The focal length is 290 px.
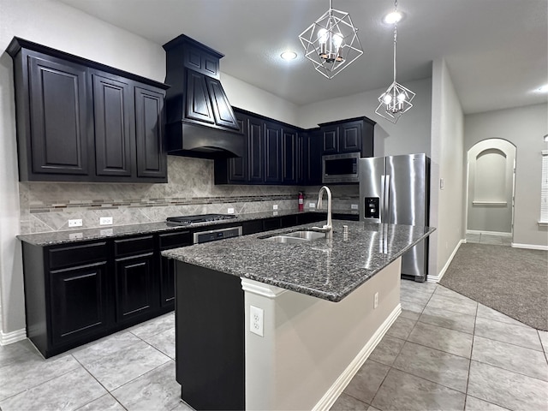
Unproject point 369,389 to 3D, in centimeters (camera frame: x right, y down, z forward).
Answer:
(61, 118, 188)

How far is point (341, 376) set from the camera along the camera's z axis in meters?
1.87

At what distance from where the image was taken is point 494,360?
7.16 ft

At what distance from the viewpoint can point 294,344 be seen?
55.7 inches

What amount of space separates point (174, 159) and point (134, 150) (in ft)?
2.41

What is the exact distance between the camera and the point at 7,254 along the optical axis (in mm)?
2410

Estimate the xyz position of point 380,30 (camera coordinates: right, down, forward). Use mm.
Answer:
(1126, -1850, 3090)

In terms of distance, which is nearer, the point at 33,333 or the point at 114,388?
the point at 114,388

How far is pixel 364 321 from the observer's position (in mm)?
2213

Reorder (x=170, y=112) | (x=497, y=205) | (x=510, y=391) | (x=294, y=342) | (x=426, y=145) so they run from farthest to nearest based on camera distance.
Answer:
1. (x=497, y=205)
2. (x=426, y=145)
3. (x=170, y=112)
4. (x=510, y=391)
5. (x=294, y=342)

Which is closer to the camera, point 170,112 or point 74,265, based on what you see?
point 74,265

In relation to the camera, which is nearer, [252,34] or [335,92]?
[252,34]

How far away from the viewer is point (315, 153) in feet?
17.5

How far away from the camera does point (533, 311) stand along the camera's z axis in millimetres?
3064

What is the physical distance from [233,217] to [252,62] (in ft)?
6.88

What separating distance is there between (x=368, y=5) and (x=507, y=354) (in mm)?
3157

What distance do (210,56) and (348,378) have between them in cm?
362

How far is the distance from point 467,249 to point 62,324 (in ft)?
22.6

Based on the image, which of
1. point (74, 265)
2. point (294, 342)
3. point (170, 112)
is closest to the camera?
point (294, 342)

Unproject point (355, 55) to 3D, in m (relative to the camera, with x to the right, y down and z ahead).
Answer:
(1.05, -1.93, 3.76)

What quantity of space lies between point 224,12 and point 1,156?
231 centimetres

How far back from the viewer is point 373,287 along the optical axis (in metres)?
2.34

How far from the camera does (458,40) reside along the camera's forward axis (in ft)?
10.9
